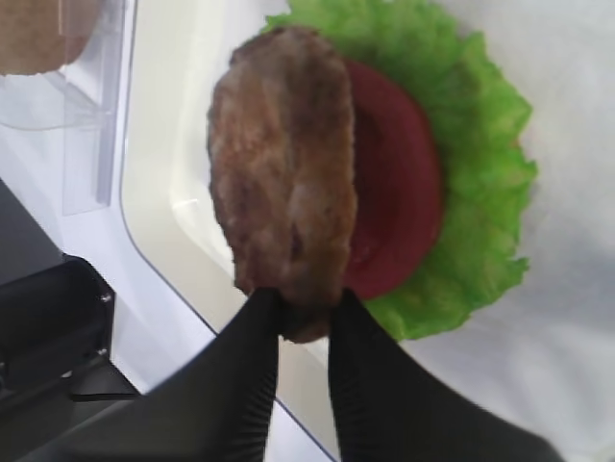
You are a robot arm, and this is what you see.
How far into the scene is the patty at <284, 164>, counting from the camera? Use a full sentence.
The camera sees the patty at <284, 164> at a depth of 10.6 cm.

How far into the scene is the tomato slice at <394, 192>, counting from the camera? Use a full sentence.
The camera sees the tomato slice at <394, 192> at a depth of 13.2 cm.

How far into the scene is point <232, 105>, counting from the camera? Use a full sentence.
The camera sees point <232, 105> at a depth of 11.7 cm.

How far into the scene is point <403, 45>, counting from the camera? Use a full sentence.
The camera sees point <403, 45> at a depth of 13.3 cm.

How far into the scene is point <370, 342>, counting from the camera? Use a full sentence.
The camera sees point <370, 342> at a depth of 8.9 cm.

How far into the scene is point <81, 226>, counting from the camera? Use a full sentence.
The camera sees point <81, 226> at a depth of 36.8 cm.

